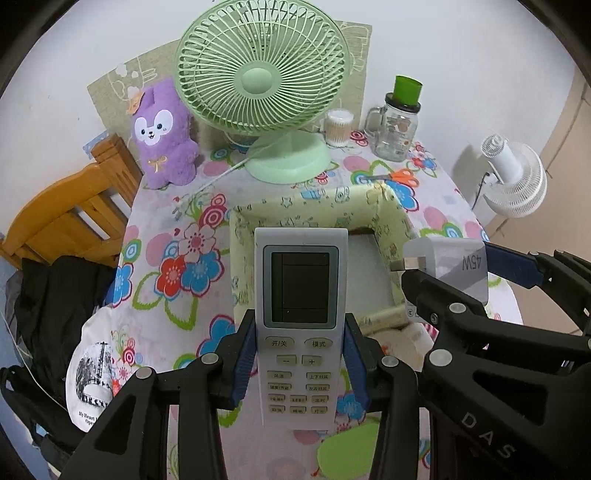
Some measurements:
**Less than 260 millimeters between the lens and the point at 358,157?
A. Yes
B. No**
B

**So how far away from us is the point at 177,415 in this picture?
A. 752 millimeters
B. 498 millimeters
C. 329 millimeters
D. 218 millimeters**
D

**is the point at 232,422 more distant from the lens than the point at 122,181
A. No
B. Yes**
A

**depth check: the point at 400,206 vs the point at 182,199, which is farther
A. the point at 182,199
B. the point at 400,206**
A

**Quick one: depth of the point at 219,206?
A. 624 millimeters
B. 380 millimeters
C. 1024 millimeters
D. 232 millimeters**
B

**Distance from the point at 122,181 to the point at 182,199?
A. 209 millimeters
B. 147 millimeters
C. 298 millimeters
D. 103 millimeters**
A

**I'd like to know the distance between the point at 219,206 and the point at 232,422.
A. 35 millimeters
B. 75 millimeters
C. 342 millimeters
D. 160 millimeters**
C

